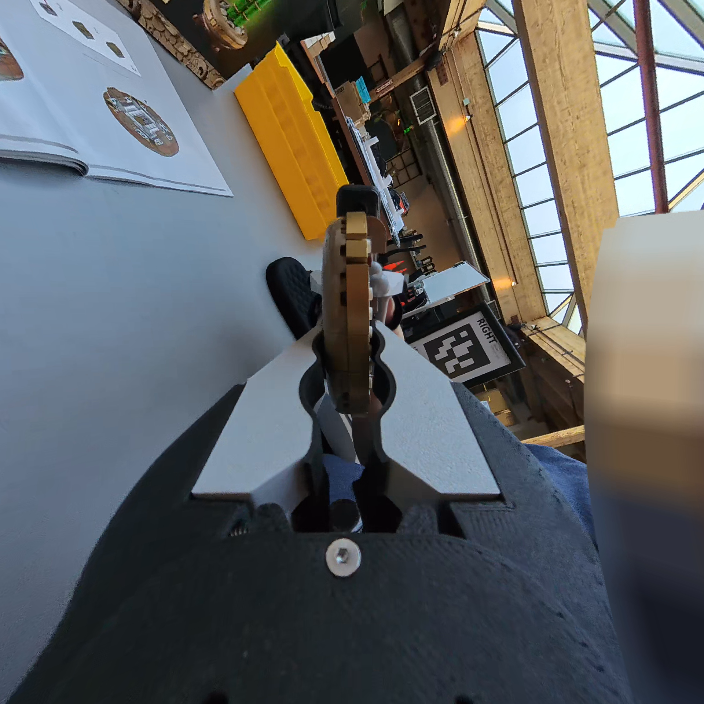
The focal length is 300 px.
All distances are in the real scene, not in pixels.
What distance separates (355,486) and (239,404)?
0.726ft

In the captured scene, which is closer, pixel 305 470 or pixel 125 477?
pixel 305 470

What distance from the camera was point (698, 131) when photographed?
4.514 m

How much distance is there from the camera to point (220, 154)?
1.239 feet

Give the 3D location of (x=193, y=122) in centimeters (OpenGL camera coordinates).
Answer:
(-18.4, 26.5, -34.2)

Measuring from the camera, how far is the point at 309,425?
0.261ft

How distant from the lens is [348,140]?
1.556 m

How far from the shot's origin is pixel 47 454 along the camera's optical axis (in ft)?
0.421

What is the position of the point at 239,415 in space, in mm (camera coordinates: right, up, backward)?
(-32, -18, -83)

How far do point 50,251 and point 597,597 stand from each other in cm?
24.8

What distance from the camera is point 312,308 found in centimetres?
43.0

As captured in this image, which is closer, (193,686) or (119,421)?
(193,686)

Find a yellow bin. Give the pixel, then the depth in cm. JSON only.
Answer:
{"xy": [289, 145], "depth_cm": 51.5}

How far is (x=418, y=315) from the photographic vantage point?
130.83 inches

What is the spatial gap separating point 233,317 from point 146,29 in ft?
1.101

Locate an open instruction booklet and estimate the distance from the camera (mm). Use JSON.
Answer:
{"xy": [114, 114], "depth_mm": 233}

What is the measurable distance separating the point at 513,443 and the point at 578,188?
5038 millimetres

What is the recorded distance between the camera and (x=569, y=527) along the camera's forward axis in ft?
0.189

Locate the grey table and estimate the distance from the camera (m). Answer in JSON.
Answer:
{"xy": [114, 304], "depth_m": 0.180}
